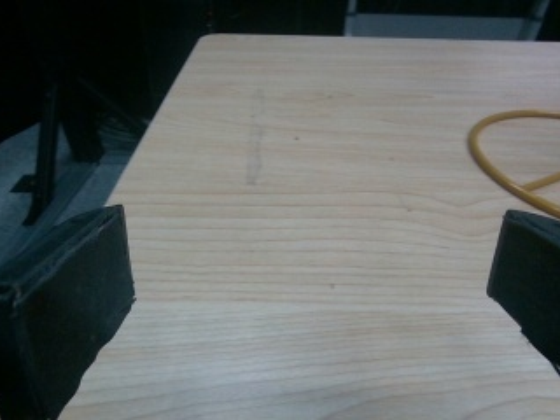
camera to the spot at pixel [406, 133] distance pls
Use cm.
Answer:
28.5 cm
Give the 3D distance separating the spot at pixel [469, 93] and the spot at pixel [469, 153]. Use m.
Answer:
0.121 m
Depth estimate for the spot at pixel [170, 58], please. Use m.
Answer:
1.443 m
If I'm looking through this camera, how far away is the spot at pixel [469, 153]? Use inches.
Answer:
10.4 in
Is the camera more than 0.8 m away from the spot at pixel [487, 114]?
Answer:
no
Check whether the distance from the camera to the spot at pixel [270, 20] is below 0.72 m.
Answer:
no
